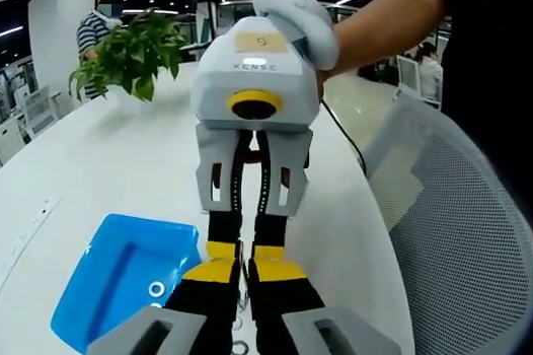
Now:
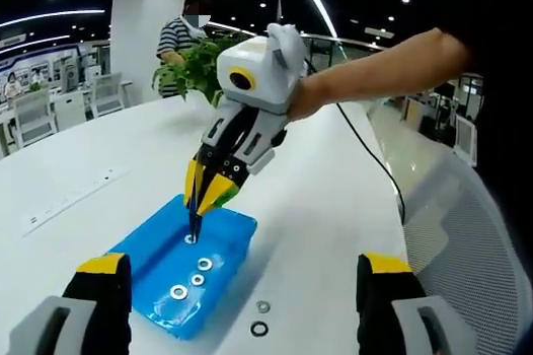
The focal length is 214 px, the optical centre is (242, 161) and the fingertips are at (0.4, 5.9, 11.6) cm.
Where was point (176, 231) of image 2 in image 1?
[120, 256]
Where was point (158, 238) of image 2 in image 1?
[104, 270]
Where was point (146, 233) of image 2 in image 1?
[91, 268]
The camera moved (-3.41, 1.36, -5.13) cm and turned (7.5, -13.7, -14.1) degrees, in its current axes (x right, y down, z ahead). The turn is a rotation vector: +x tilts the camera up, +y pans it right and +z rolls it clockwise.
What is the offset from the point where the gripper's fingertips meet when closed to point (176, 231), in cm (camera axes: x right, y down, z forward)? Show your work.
In image 1: (120, 256)
Lens distortion: too large to triangulate
Estimated depth ≈ 28.8 cm
Right of the camera ≈ -9.5 cm
Down from the camera ≈ 10.2 cm
Offset = (right, down, depth) - fingertips = (-9.5, 10.2, 28.8) - (0.4, 5.9, 11.6) = (-9.9, 4.3, 17.2) cm
Between the fingers? no
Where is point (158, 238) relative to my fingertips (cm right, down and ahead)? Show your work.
In image 1: (104, 270)
Lens distortion: too large to triangulate
Estimated depth ≈ 25.7 cm
Right of the camera ≈ -11.2 cm
Down from the camera ≈ 10.3 cm
Offset = (right, down, depth) - fingertips = (-11.2, 10.3, 25.7) - (0.4, 5.9, 11.6) = (-11.6, 4.4, 14.1) cm
Between the fingers? no
